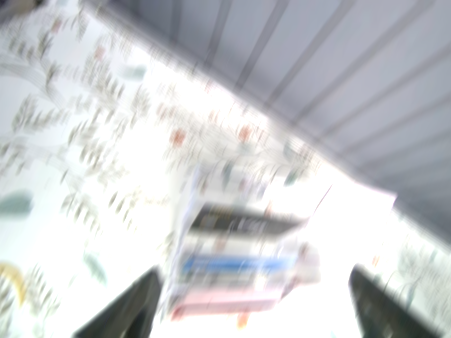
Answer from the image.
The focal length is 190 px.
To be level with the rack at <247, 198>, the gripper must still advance 138 mm.
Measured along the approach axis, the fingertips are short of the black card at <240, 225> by 57 mm.
